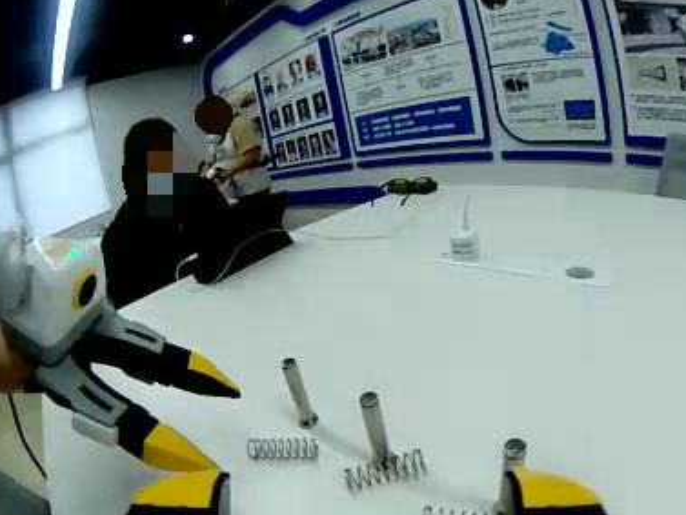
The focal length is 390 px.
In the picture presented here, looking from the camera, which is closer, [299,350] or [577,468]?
[577,468]

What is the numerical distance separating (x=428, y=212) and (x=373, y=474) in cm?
72.9

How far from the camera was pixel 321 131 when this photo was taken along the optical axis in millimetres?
3219

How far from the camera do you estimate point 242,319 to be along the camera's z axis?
503 mm

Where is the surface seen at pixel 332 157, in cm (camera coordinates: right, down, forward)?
(-10.0, -86.8, 323.8)

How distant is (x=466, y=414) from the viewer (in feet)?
0.822

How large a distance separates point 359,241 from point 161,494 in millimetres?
681

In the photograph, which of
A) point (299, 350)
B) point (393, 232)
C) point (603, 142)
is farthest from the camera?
point (603, 142)

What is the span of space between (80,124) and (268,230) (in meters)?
4.296

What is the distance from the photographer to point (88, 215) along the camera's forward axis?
12.219 feet

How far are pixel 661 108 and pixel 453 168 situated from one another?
1.415 meters

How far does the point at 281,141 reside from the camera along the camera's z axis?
3647 mm

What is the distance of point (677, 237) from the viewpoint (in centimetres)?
46.1

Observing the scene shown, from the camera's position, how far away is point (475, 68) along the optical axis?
203.1 centimetres

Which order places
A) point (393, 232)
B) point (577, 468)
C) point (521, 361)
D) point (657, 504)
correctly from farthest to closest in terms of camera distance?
point (393, 232), point (521, 361), point (577, 468), point (657, 504)

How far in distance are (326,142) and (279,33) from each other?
1.208m

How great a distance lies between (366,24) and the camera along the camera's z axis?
8.022 feet

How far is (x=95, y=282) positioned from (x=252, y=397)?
17.9 cm

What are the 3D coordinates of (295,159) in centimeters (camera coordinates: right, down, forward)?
(-46.2, -95.4, 360.6)

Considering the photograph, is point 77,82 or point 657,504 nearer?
point 657,504

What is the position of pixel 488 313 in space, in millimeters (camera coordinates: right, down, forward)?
(155, 58, 383)

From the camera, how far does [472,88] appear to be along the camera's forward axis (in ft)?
6.902
